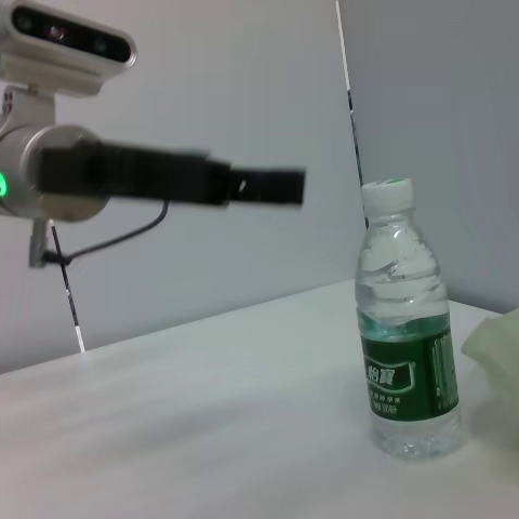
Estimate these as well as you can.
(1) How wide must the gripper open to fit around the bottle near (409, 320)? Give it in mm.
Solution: roughly 58 mm
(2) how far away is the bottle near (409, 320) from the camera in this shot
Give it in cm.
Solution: roughly 40.4 cm
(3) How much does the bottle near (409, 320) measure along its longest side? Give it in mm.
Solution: roughly 179 mm
